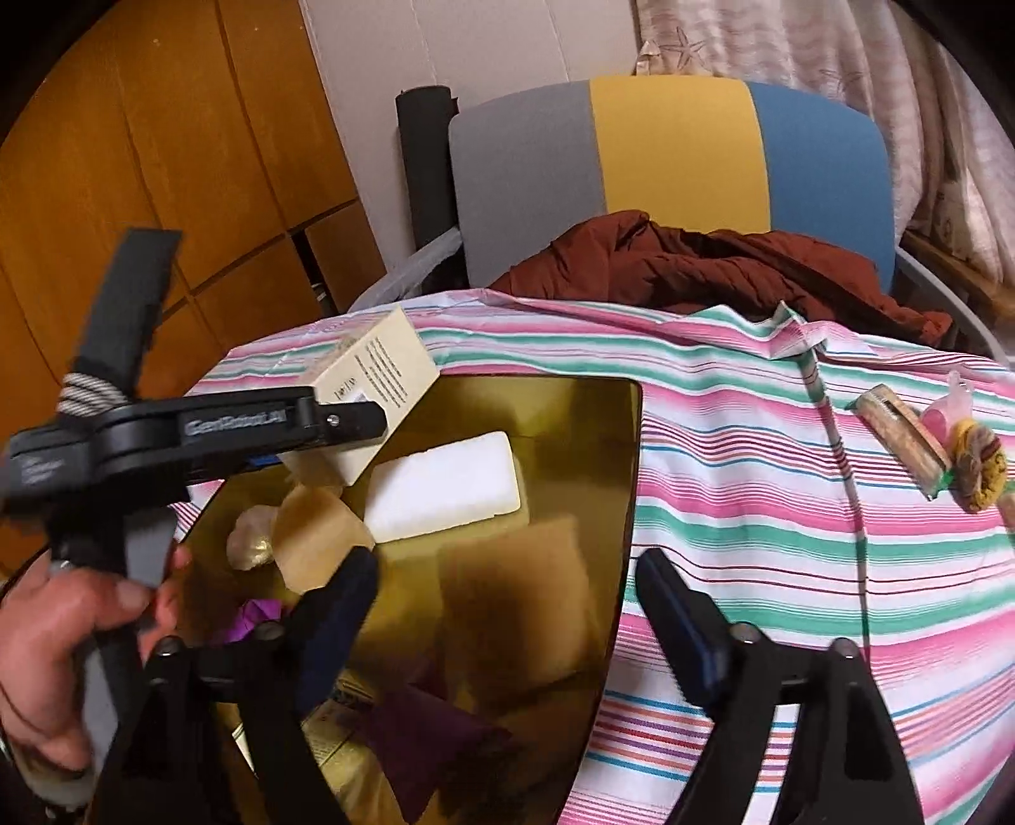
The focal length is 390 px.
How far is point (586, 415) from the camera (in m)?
0.235
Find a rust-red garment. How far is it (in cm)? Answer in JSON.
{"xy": [698, 261], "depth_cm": 39.7}
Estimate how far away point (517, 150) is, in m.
0.727
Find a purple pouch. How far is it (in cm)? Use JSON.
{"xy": [432, 730], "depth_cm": 12.0}
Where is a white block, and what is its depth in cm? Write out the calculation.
Position in the image: (445, 495)
Edge pixels: (364, 507), (516, 469)
Apparent span = √((516 − 364)² + (507 − 469)²) = 157 px
Actual span ≈ 9.5 cm
Depth = focal length × actual span ÷ apparent span = 390 × 9.5 ÷ 157 = 23.6 cm
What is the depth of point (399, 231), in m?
1.236
